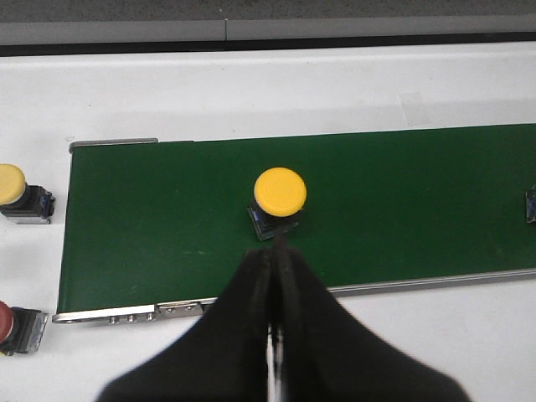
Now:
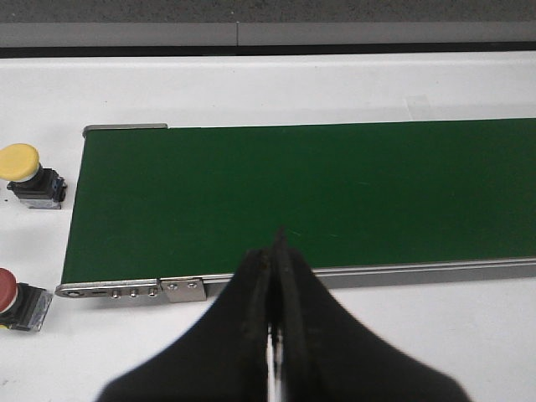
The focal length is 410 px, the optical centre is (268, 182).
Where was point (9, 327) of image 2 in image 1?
[7, 353]
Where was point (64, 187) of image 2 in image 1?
[52, 200]
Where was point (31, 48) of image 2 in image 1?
[7, 47]
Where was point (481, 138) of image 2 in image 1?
[476, 146]
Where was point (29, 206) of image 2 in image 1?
[17, 222]
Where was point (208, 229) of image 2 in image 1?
[204, 250]
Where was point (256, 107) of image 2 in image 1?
[247, 108]
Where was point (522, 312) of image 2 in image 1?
[510, 316]
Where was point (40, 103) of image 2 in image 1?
[21, 108]
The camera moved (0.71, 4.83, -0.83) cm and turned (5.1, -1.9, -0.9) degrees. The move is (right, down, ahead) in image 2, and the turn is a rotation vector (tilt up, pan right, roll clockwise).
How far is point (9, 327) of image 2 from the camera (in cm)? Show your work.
Match in image 1: (7, 353)
Lens distortion: small
Without the rotation = (7, 353) rotated by (-5.1, 1.9, 0.9) degrees = (12, 389)
Shift in y = 389 - 327 = 62 px
Pixels from centre = 389 - 182 = 207 px
Depth = (focal length * move down - pixels from centre * move ahead) / shift = (410 * 4.83 - 207 * (-0.83)) / 62 = (1980.3 - (-171.81)) / 62 = 2152.11 / 62 = 34.7 cm
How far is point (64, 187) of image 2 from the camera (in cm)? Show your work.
Match in image 1: (52, 200)
Lens distortion: small
Without the rotation = (52, 200) rotated by (-5.1, 1.9, 0.9) degrees = (67, 233)
Shift in y = 233 - 187 = 46 px
Pixels from centre = 233 - 182 = 51 px
Depth = (focal length * move down - pixels from centre * move ahead) / shift = (410 * 4.83 - 51 * (-0.83)) / 46 = (1980.3 - (-42.33)) / 46 = 2022.63 / 46 = 44.0 cm
